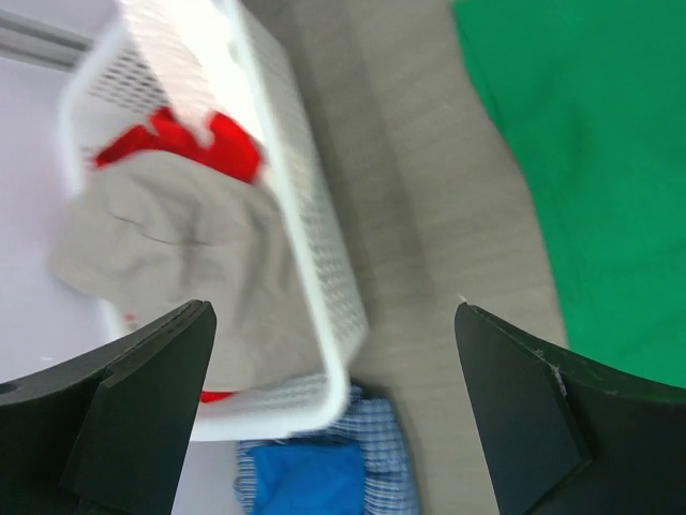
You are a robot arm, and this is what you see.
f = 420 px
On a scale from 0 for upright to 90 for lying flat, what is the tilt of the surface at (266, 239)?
15 deg
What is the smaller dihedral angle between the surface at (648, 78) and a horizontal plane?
3 deg
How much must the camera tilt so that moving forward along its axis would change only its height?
33 deg
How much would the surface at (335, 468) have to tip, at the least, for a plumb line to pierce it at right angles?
14 deg
